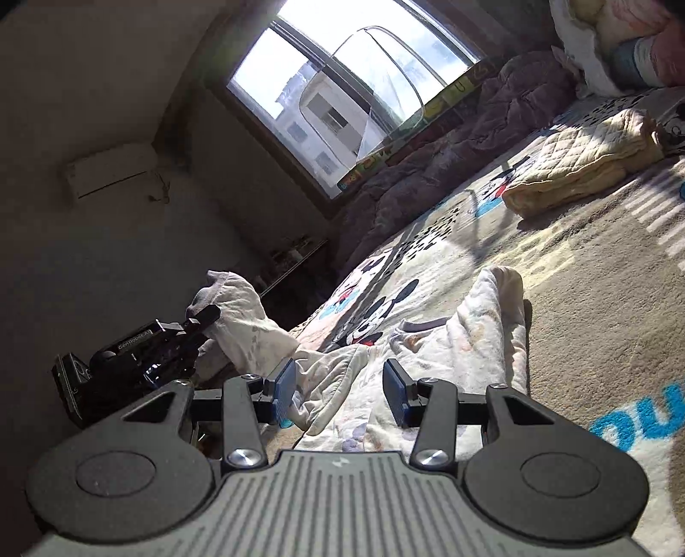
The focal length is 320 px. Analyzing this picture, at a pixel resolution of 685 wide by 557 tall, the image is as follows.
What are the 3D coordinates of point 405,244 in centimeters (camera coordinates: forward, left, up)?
(103.9, -22.3, 14.9)

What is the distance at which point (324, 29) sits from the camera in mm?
1510

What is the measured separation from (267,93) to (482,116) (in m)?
1.478

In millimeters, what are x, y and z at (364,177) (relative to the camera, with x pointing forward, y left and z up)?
(1839, -157, 676)

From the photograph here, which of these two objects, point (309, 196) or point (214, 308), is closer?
point (214, 308)

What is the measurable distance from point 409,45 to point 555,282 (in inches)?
69.60

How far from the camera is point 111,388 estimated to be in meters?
0.196

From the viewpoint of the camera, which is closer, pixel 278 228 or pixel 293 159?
pixel 293 159

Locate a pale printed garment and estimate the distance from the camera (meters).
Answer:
(450, 343), 0.214 meters

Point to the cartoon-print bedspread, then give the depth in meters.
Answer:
(578, 300), 0.203 meters

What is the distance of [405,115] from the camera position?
155.9 centimetres

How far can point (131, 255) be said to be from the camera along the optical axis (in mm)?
1831

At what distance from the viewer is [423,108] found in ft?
4.731

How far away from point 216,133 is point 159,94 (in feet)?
1.937

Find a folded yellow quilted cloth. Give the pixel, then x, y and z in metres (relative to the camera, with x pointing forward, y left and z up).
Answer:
(587, 159), at (0.297, -0.325, 0.171)

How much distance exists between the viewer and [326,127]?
186.6 centimetres

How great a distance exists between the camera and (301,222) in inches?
88.33

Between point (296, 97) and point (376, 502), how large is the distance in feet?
7.387

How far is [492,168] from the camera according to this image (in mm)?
1008
